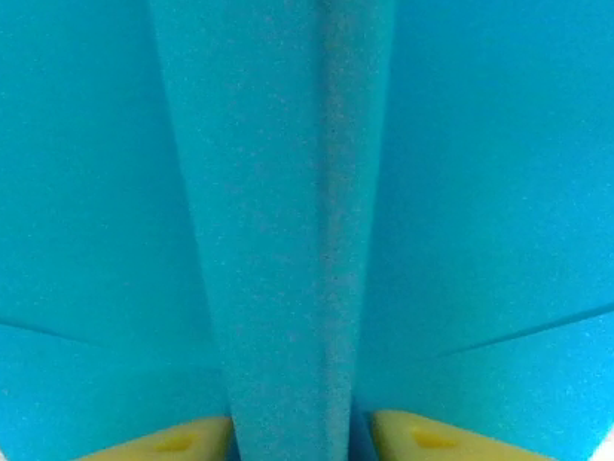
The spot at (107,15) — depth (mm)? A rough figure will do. 76
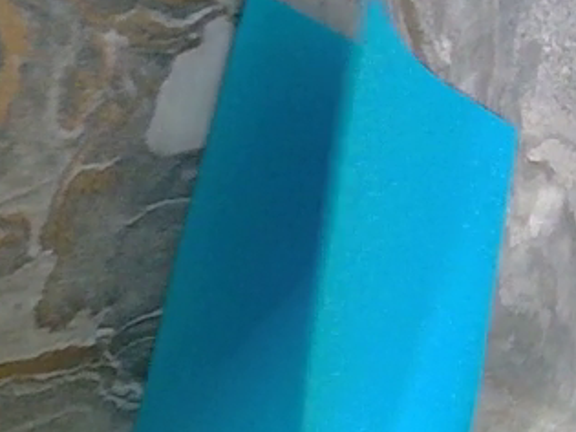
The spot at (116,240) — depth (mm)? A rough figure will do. 84
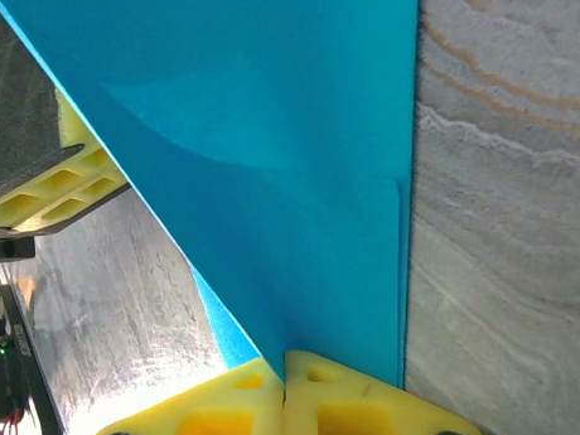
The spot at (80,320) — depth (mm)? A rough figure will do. 253
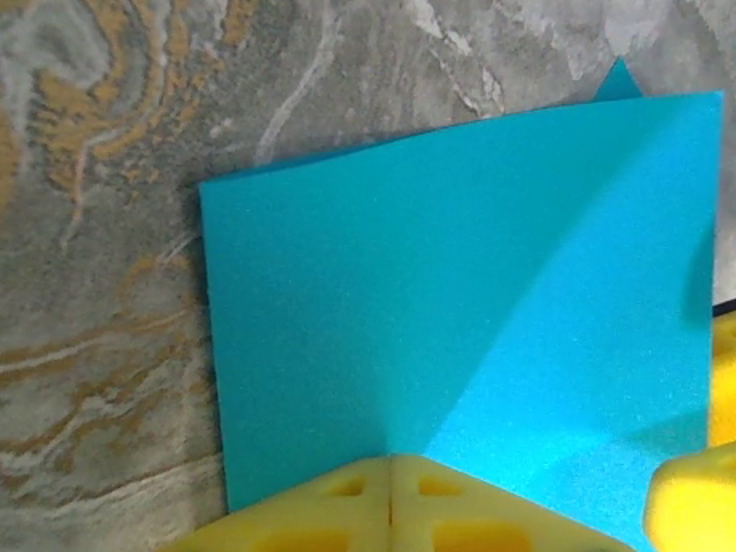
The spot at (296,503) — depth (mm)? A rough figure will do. 77
